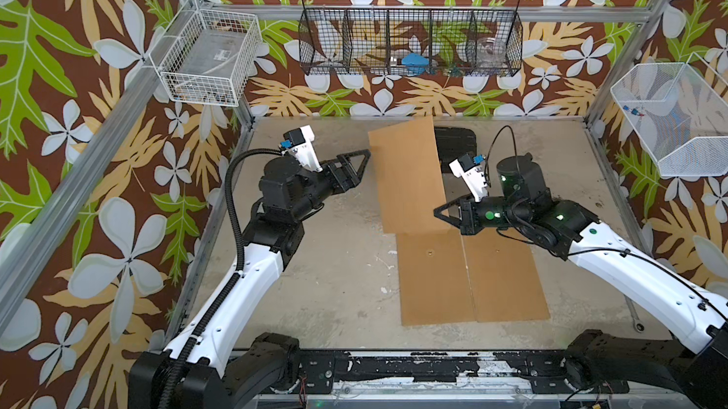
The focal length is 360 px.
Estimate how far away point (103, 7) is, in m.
0.660
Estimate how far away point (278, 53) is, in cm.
107.3
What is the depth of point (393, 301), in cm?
85.8
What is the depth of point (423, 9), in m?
0.929
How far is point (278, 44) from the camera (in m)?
1.048
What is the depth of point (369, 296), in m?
0.862
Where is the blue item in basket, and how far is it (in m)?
(417, 63), 0.955 m
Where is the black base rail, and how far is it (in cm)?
(335, 372), 76.1 cm
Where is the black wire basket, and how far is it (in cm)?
(348, 35), 98.6 cm
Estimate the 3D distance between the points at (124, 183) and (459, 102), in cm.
94.1
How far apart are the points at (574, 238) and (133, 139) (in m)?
0.844
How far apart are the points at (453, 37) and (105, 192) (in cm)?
85.9
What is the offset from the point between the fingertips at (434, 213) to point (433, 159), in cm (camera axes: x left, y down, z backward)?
0.3, -11.1, 0.8
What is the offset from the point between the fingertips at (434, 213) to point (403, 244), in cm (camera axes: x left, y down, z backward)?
6.2, 11.8, -21.4
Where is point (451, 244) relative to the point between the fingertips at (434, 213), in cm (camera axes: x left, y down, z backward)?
-6.4, 11.7, -21.7
